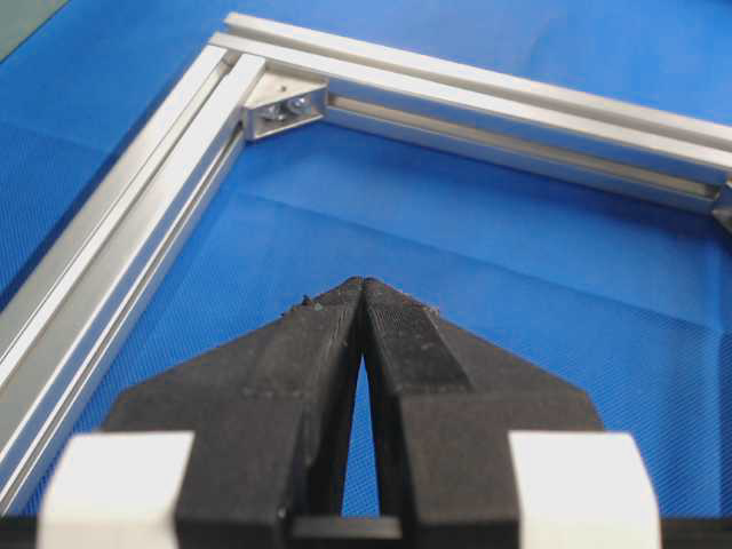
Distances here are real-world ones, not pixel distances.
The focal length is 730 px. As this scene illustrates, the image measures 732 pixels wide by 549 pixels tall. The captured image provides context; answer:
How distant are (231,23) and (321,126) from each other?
0.060 m

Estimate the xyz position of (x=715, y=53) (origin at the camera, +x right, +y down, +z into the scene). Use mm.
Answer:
(193, -116, 386)

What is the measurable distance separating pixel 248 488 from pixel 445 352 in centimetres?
3.8

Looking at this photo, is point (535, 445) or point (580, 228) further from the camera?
point (580, 228)

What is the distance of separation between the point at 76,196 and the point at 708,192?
0.847 feet

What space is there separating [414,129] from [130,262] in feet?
0.450

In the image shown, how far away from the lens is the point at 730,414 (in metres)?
0.250

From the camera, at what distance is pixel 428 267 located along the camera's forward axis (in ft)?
0.916

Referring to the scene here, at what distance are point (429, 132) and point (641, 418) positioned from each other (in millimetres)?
143

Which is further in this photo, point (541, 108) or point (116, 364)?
point (541, 108)

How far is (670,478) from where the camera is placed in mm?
234

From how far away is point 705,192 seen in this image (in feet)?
0.991

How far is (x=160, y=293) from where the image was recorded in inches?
10.30

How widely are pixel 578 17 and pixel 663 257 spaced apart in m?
0.170

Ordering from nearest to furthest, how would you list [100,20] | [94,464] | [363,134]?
1. [94,464]
2. [363,134]
3. [100,20]

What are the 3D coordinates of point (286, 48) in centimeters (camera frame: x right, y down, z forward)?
(-2.9, -9.5, 31.4)

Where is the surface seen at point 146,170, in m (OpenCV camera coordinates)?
(-0.075, -0.036, 0.264)

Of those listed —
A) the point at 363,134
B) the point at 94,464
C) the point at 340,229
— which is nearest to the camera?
the point at 94,464

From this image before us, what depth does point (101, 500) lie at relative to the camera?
62 millimetres

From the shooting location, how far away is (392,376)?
85 millimetres

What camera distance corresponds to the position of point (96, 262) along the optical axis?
0.781 feet

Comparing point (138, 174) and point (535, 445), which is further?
point (138, 174)

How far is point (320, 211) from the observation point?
293 millimetres
